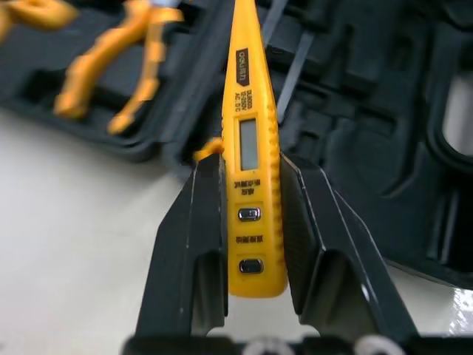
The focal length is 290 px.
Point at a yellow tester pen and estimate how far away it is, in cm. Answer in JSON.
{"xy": [256, 266], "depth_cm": 7.8}
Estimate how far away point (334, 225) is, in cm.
6.1
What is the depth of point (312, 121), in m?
0.188
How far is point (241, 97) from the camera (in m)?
0.095
